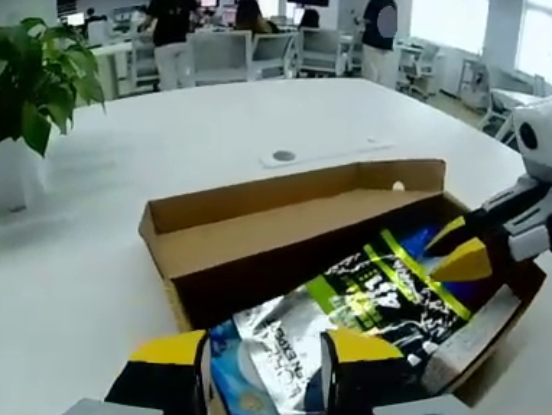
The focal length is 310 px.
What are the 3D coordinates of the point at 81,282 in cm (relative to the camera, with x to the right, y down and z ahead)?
(-21.6, 8.6, 28.5)

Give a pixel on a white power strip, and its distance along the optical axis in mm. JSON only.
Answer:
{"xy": [318, 155], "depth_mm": 552}

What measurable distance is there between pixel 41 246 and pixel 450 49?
5648mm

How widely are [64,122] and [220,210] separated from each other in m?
0.275

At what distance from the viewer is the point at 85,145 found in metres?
0.571

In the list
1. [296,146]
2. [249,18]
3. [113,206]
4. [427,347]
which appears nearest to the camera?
[427,347]

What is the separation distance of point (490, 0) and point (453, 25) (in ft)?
3.008

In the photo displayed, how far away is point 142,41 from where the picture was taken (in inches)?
93.64

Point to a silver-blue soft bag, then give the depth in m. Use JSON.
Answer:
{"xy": [270, 386], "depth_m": 0.190}

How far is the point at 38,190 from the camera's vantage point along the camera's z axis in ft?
1.287

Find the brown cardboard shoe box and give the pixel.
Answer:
[270, 234]

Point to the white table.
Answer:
(12, 317)

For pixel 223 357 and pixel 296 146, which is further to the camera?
pixel 296 146

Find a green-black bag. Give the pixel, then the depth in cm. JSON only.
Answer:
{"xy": [380, 287], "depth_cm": 23.3}

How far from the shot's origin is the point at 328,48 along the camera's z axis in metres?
2.988

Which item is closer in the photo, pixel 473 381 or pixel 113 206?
pixel 473 381

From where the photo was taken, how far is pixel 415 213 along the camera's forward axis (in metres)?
0.289

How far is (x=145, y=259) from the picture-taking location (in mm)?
325

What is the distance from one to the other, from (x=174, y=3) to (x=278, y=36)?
978 millimetres

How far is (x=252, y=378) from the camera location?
7.69 inches

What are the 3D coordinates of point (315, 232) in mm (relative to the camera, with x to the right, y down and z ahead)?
(32, 20, 248)

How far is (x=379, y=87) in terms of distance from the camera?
109.3 centimetres
